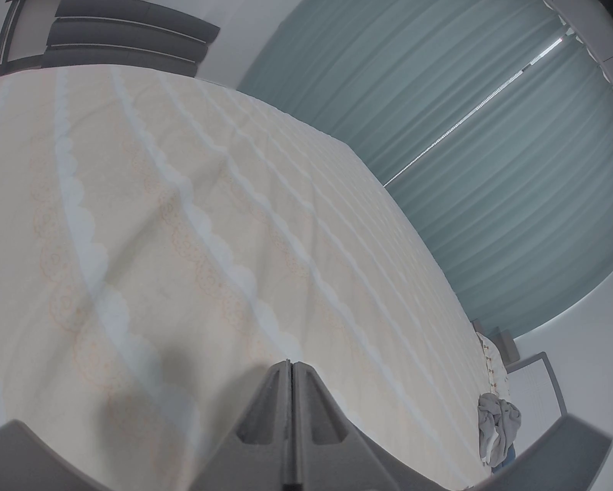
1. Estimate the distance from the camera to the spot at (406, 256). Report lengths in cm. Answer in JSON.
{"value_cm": 50.8}
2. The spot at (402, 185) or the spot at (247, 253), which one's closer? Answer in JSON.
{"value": "spot at (247, 253)"}
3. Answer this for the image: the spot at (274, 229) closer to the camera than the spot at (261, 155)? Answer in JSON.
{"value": true}
